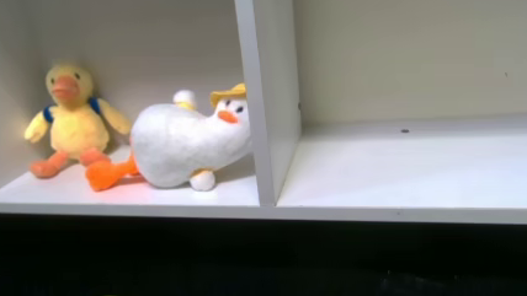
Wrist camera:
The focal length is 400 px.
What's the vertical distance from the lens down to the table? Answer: The camera is at 25.1 centimeters.
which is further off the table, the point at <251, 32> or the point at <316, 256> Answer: The point at <251, 32> is higher.
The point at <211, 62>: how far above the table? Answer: Its height is 17.7 centimeters.
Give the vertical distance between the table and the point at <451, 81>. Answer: It's 12.7 centimeters up.
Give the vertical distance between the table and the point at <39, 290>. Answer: It's 0.0 centimeters up.
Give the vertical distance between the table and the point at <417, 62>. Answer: It's 15.0 centimeters up.
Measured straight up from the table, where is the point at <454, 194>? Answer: Its height is 8.8 centimeters.
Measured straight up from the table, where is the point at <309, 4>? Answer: Its height is 22.2 centimeters.
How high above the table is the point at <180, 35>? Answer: It's 21.1 centimeters up.
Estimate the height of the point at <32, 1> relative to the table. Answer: It's 27.0 centimeters up.
